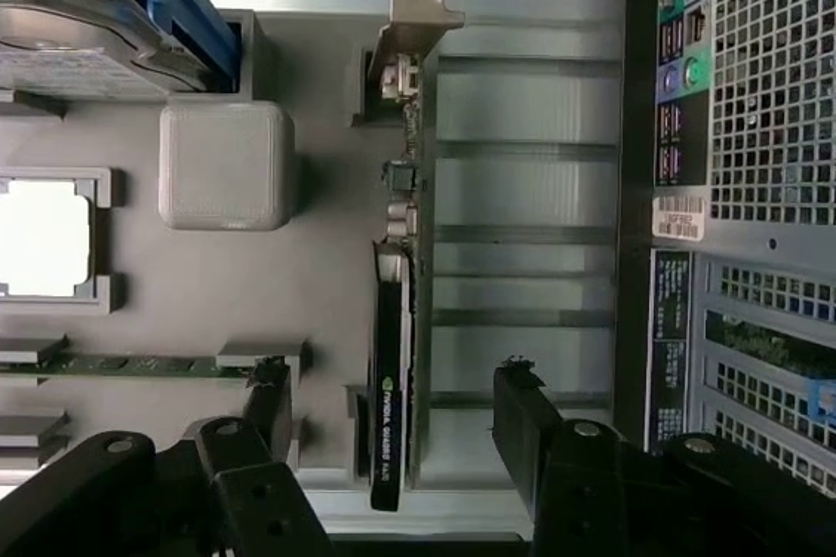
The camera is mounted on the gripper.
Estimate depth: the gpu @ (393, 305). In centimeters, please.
Around 19.4 centimeters.
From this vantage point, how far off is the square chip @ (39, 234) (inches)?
Roughly 9.9 inches.
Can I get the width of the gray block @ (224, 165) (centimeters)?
About 3.0 centimeters, judging by the image.
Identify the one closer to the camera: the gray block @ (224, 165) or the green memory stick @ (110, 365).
The gray block is nearer.
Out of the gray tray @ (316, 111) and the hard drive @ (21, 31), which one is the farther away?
The gray tray is farther.
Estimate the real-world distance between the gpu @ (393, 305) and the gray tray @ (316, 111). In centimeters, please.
Looks like 11.1 centimeters.
